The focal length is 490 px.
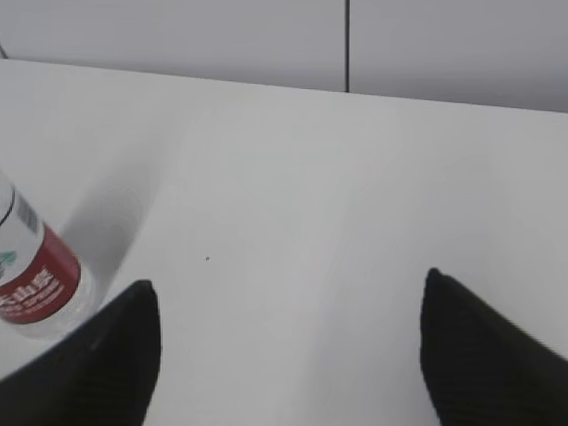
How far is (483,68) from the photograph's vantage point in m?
0.49

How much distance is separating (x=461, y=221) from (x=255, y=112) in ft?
0.74

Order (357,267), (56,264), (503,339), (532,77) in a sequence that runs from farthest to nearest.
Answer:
(532,77) > (357,267) > (56,264) > (503,339)

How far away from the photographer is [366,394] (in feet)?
1.06

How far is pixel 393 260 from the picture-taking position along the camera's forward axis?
0.38m

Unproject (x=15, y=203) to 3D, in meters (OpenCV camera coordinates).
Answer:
(-0.146, -0.005, 0.276)

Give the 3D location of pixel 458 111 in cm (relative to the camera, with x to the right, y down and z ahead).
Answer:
(16.8, -9.7, 47.4)

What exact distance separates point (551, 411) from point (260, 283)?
31.8 centimetres

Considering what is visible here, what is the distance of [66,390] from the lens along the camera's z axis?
0.249 ft

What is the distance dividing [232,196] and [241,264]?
70mm

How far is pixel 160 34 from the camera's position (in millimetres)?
550

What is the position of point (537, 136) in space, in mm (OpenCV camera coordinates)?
(229, -69, 445)

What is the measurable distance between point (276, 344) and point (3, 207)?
0.624 feet

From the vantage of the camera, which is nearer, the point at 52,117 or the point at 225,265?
the point at 225,265

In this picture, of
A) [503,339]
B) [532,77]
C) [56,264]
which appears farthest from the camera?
[532,77]

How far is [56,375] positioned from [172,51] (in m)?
0.54

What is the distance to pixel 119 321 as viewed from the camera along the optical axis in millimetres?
97

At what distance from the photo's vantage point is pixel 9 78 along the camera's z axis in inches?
22.52

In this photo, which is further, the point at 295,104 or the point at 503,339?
the point at 295,104

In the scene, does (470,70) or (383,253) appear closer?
(383,253)

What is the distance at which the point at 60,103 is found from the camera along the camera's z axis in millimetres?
536

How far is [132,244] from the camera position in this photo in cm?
41.3

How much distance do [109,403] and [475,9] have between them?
1.515 feet
